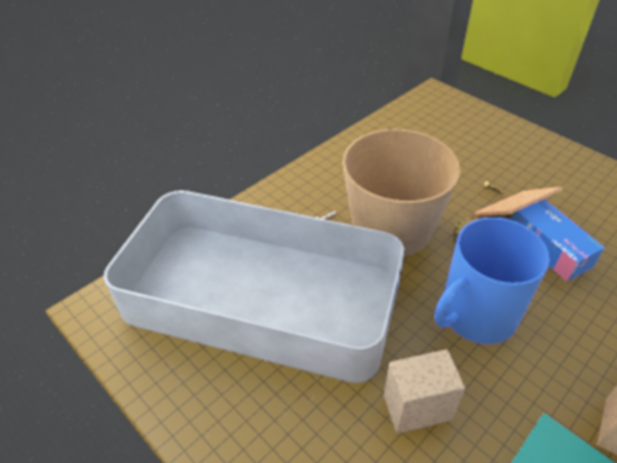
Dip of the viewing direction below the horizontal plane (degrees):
46°
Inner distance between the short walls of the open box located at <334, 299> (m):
0.312 m
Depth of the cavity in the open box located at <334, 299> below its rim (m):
0.065 m
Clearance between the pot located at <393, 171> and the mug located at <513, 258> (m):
0.049 m
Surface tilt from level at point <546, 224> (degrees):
1°
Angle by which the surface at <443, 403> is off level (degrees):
90°
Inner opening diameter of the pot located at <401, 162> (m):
0.140 m
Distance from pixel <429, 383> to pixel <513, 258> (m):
0.204 m
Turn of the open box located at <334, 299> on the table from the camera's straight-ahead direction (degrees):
72°
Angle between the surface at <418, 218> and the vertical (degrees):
9°
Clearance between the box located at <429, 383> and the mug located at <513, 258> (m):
0.046 m
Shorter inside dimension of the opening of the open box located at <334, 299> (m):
0.161 m
